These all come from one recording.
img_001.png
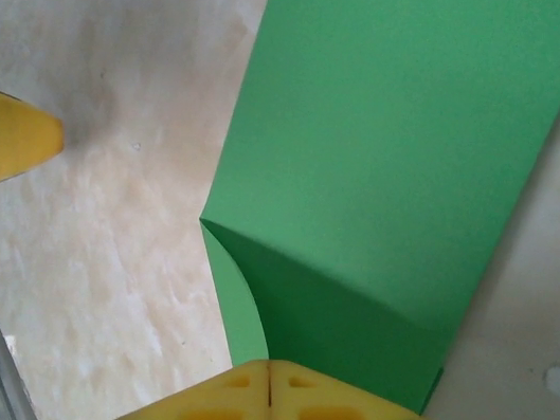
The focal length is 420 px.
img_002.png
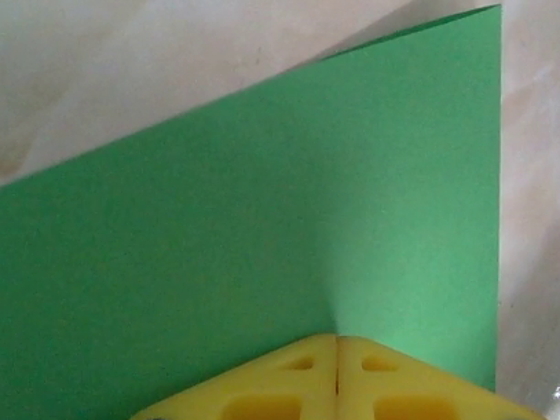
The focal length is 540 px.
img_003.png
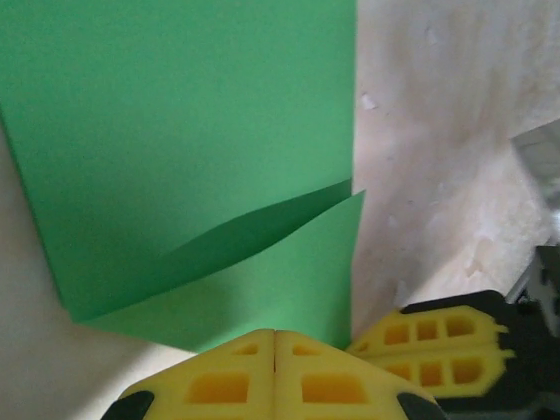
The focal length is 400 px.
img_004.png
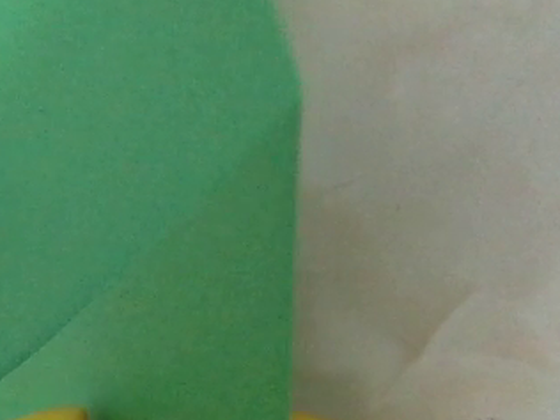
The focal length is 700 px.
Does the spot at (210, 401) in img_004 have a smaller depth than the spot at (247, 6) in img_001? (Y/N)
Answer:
Y.
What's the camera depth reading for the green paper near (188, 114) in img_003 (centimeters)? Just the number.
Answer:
9.1
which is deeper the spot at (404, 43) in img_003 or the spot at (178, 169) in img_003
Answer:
spot at (404, 43) in img_003
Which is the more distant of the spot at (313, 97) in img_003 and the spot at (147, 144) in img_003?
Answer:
spot at (313, 97) in img_003
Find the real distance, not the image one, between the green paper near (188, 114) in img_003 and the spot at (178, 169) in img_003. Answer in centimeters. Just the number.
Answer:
1.3
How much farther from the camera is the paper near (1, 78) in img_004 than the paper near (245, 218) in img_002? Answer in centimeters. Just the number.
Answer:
2.7
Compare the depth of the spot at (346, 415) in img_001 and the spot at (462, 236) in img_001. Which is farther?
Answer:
spot at (462, 236) in img_001
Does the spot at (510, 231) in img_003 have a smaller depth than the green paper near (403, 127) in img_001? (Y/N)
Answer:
N.
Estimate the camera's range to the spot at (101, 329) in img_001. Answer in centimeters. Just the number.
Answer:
20.0
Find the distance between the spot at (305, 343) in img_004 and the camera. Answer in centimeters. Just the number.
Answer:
11.2
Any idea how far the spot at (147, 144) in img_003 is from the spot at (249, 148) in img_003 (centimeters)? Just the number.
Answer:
2.9
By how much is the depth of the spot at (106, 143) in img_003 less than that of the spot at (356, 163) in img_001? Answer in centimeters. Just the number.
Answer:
4.1
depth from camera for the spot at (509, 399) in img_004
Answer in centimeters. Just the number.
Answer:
10.5
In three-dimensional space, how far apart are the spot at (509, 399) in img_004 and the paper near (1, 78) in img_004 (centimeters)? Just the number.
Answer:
8.8
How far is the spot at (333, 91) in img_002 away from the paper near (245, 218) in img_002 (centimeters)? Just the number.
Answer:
2.2
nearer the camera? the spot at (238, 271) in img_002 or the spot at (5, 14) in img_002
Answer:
spot at (5, 14) in img_002
